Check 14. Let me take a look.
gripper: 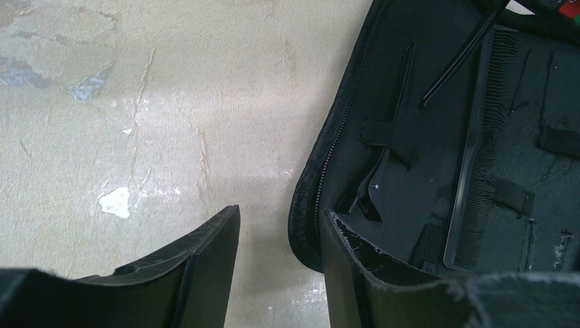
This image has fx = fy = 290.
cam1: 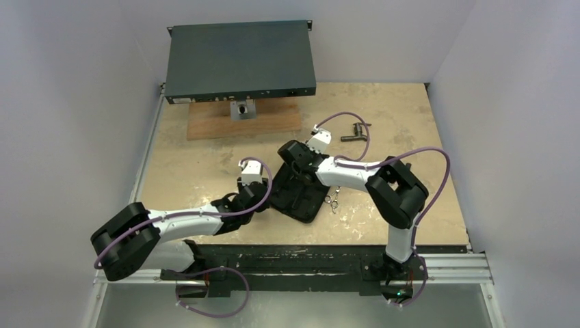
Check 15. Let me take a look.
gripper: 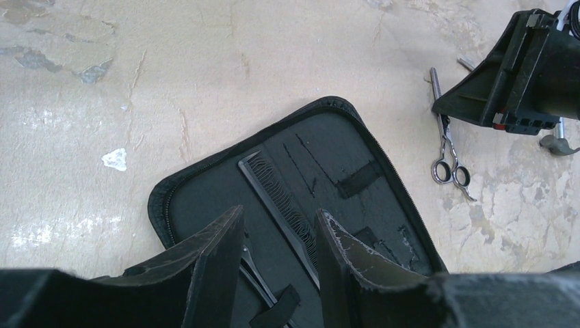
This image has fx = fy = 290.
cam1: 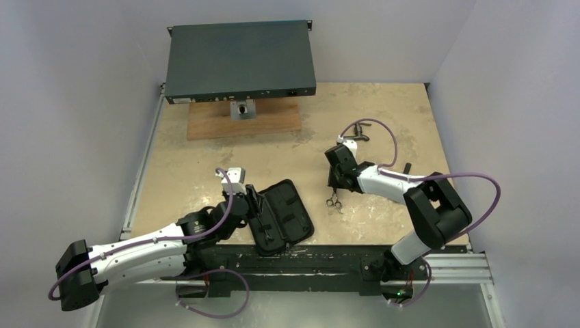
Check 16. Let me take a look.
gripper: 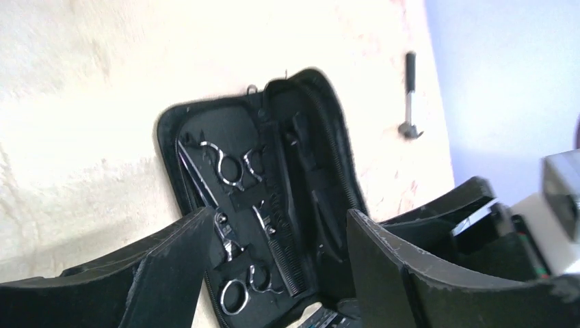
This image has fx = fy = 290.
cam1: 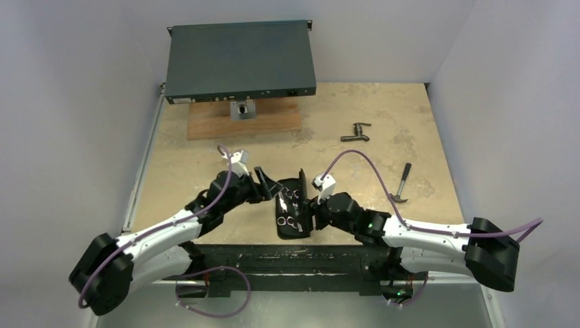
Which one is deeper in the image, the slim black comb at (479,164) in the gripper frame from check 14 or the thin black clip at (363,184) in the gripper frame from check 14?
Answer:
the slim black comb
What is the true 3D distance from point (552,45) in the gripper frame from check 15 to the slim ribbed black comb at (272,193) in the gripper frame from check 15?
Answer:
about 0.254 meters
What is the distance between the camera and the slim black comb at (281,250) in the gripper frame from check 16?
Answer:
about 0.275 meters
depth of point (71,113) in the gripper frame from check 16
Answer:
about 0.177 meters
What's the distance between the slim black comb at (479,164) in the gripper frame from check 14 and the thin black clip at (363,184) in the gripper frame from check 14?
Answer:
about 0.089 meters
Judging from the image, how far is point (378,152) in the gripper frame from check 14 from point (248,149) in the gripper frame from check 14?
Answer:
about 0.077 meters
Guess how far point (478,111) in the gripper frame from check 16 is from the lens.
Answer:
about 0.635 meters
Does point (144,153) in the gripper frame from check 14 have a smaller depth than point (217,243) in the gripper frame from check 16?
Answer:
yes
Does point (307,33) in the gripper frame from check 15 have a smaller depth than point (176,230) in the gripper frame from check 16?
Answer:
no
